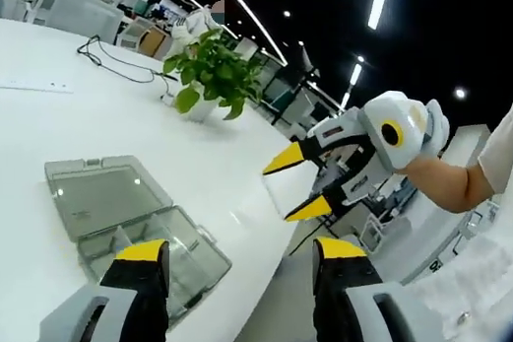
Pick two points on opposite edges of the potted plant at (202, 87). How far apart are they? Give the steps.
Physical size ≈ 26.4 cm
Endpoints: (175, 107), (243, 59)
Size in pixels = √((243 − 175)² + (107 − 59)²) = 83 px
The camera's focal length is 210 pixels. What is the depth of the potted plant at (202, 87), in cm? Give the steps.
Depth = focal length × physical size ÷ size in pixels = 210 × 26.4 ÷ 83 = 66.8 cm
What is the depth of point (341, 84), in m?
4.700
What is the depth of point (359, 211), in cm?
235.7
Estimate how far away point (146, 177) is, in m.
0.297
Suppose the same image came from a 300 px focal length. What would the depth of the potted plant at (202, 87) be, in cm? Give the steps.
Depth = focal length × physical size ÷ size in pixels = 300 × 26.4 ÷ 83 = 95.4 cm
